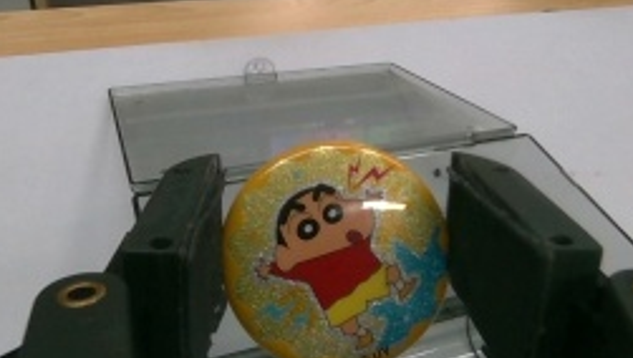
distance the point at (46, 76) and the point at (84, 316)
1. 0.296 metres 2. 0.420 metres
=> 1. 0.296 metres
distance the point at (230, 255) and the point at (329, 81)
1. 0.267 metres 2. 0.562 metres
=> 1. 0.267 metres
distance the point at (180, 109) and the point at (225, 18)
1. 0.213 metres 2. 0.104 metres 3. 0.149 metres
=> 3. 0.149 metres
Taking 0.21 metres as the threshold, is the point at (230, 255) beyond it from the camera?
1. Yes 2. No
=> 2. No
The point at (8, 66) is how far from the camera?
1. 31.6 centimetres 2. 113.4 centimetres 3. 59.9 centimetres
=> 1. 31.6 centimetres
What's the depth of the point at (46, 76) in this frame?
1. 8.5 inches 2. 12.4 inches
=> 2. 12.4 inches
